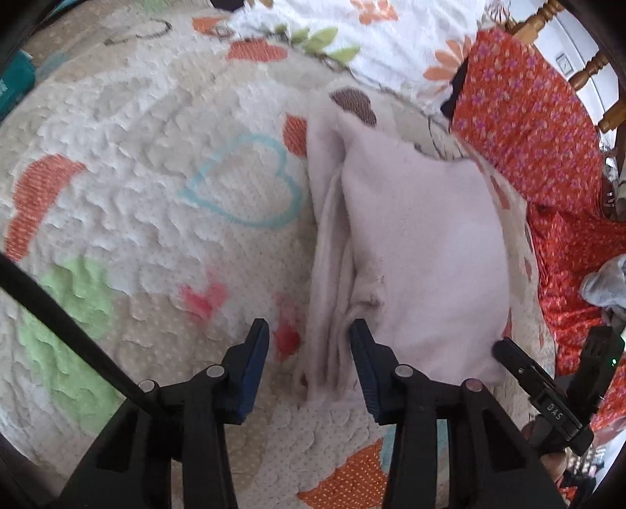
Less than 0.05 metres between the lens and pixel column 160, row 322? Answer yes or no. Answer: no
Distance of pixel column 393, row 76 from the lens in m? Answer: 0.290 metres
What depth would a depth sensor at the camera report for pixel column 302, row 446 in m? Answer: 0.116 metres
Checking: how far is pixel column 187, row 187 from my camera right now in m? Answer: 0.147 metres
What's the distance to pixel column 429, row 181 from the camera position in m? Answer: 0.191 metres
